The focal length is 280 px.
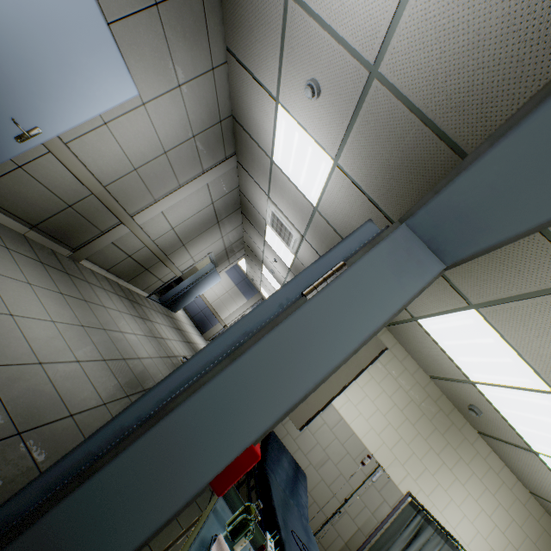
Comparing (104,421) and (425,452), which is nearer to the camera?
(104,421)

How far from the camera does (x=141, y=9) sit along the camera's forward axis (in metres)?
2.50

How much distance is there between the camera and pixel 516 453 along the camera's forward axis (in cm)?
362

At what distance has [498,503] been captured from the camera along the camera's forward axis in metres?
3.91

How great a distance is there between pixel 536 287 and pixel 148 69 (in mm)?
4099

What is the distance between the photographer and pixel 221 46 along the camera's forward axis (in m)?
3.28

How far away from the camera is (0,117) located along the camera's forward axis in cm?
230

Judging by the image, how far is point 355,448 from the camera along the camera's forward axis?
3.96 m

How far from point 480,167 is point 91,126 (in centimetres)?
373

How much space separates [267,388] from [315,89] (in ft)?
8.79

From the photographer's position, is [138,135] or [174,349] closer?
[138,135]

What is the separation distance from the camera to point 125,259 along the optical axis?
5492 mm

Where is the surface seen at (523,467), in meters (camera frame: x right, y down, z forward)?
(3.33, 2.59, 3.70)

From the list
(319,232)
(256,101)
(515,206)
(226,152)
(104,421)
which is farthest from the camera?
(226,152)

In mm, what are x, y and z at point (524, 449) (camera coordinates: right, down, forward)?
(3085, 2158, 3410)

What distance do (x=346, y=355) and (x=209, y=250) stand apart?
24.3ft

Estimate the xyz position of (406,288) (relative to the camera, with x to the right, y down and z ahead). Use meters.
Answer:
(0.42, 0.04, 0.88)

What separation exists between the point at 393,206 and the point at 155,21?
2.90 m

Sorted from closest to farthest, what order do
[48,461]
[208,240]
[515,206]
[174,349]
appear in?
[515,206], [48,461], [174,349], [208,240]

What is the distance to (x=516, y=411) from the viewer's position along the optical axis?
10.2ft

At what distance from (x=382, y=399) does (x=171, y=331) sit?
18.3ft

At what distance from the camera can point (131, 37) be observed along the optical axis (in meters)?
2.62

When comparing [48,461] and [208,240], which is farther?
[208,240]
